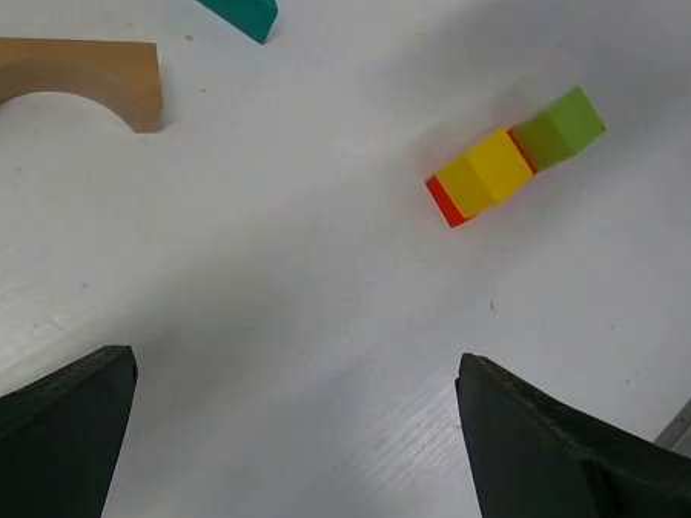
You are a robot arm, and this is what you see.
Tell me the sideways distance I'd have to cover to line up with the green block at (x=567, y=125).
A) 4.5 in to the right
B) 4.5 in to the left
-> A) 4.5 in to the right
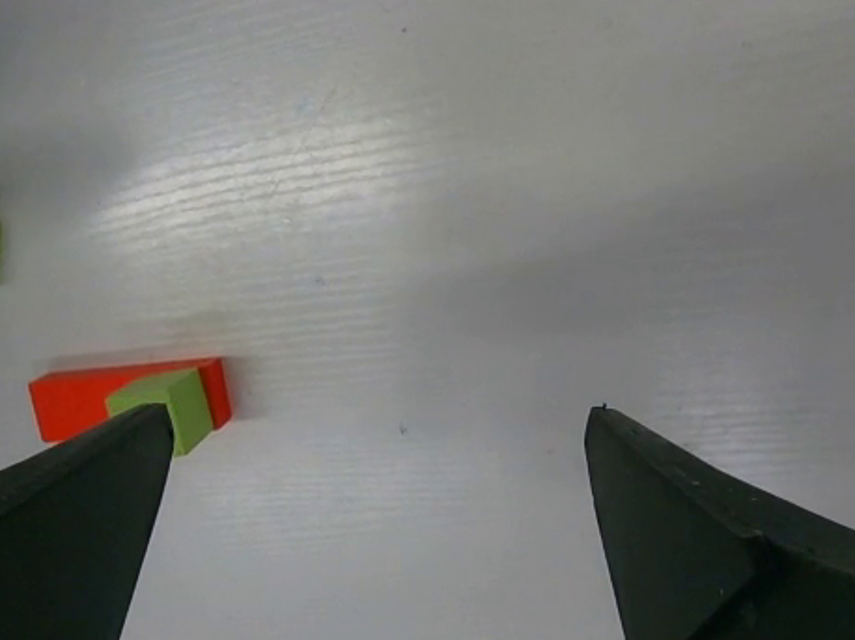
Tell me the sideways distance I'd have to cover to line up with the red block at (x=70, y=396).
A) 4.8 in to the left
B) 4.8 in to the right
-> A) 4.8 in to the left
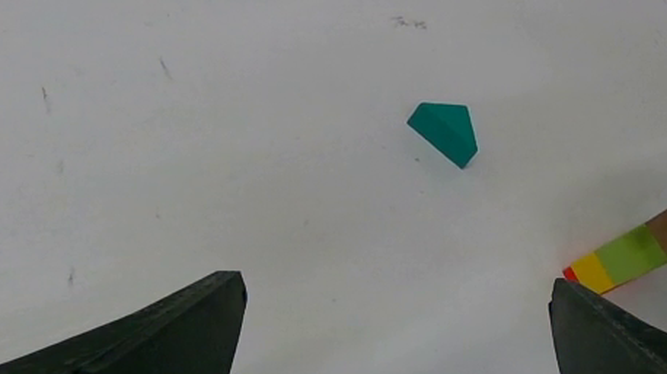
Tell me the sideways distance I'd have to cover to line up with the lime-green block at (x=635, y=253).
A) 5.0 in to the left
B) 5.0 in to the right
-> B) 5.0 in to the right
